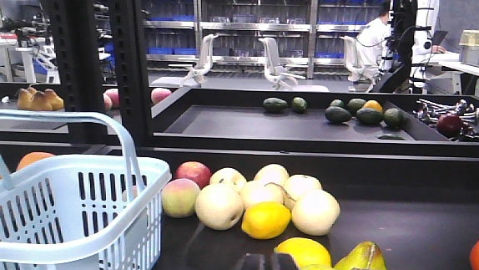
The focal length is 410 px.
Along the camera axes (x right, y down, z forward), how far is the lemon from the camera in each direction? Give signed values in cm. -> [0.0, 6.1, 68.2]
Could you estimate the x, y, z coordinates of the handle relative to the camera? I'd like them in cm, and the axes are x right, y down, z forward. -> [-21.9, -7.1, 45.5]
